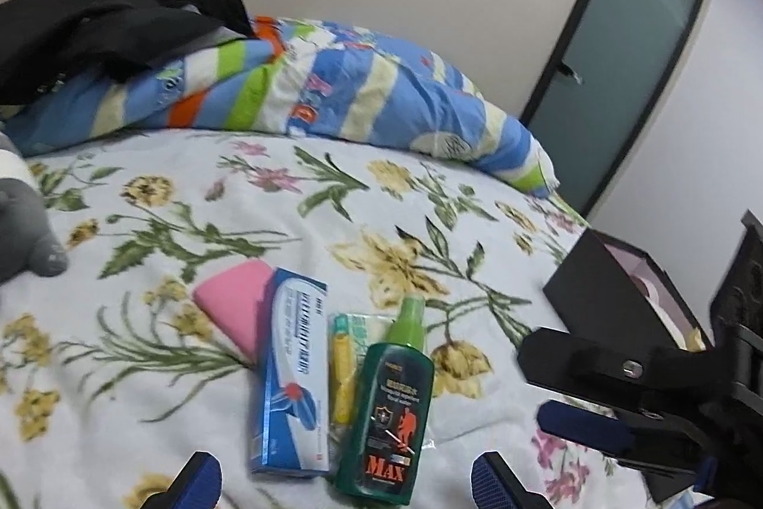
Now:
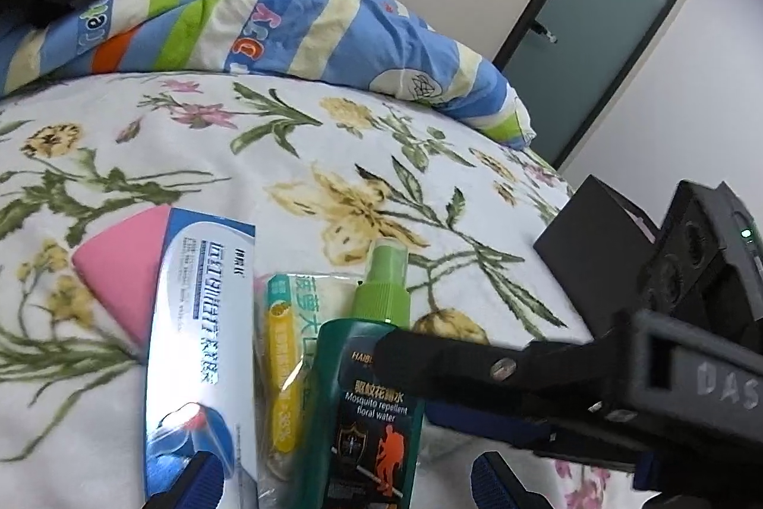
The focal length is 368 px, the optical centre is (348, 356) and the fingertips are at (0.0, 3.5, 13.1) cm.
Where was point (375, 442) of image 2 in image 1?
[398, 417]
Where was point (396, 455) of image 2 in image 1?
[411, 427]
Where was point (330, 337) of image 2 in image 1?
[372, 354]
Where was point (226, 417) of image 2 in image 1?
[312, 394]
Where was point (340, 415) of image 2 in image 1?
[377, 398]
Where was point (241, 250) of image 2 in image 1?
[319, 299]
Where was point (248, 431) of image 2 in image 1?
[324, 404]
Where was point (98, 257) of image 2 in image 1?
[212, 293]
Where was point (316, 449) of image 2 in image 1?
[361, 419]
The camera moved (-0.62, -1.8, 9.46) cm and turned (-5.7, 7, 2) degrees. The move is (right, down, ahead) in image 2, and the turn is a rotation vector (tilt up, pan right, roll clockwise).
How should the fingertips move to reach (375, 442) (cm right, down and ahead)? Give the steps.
Match in image 1: (398, 417)
Lens distortion: small
Corrected for the turn = (398, 417) rotated by (5.7, -7, -2) degrees = (354, 378)
Disparity in y = 378 - 442 = -64 px
Pixels from centre = 378 - 356 = 22 px
Depth = (focal length × move down - pixels from centre × move ahead) / disparity = (368 × (-1.8) - 22 × 9.46) / (-64) = (-662.4 - 208.12) / (-64) = -870.52 / (-64) = 13.6 cm
Right of the camera = (x - centre x) × depth / focal length = (375 - 348) × 13.6 / 368 = 1.0 cm
Down from the camera = (y - centre y) × depth / focal length = (442 - 356) × 13.6 / 368 = 3.2 cm
From the fingertips = (right, down, depth) - fingertips = (1.0, 3.2, 13.6) - (0.0, 3.5, 13.1) = (1.0, -0.3, 0.5) cm
Would the fingertips close on that exact spot? maybe
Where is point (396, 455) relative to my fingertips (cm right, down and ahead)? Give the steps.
Match in image 1: (411, 427)
Lens distortion: small
Corrected for the turn = (411, 427) rotated by (5.7, -7, -2) degrees = (367, 387)
Disparity in y = 387 - 455 = -68 px
Pixels from centre = 387 - 356 = 31 px
Depth = (focal length × move down - pixels from centre × move ahead) / disparity = (368 × (-1.8) - 31 × 9.46) / (-68) = (-662.4 - 293.26) / (-68) = -955.66 / (-68) = 14.1 cm
Right of the camera ≈ 1.9 cm
Down from the camera ≈ 3.9 cm
From the fingertips = (right, down, depth) - fingertips = (1.9, 3.9, 14.1) - (0.0, 3.5, 13.1) = (1.9, 0.4, 1.0) cm
Would the fingertips close on that exact spot? maybe
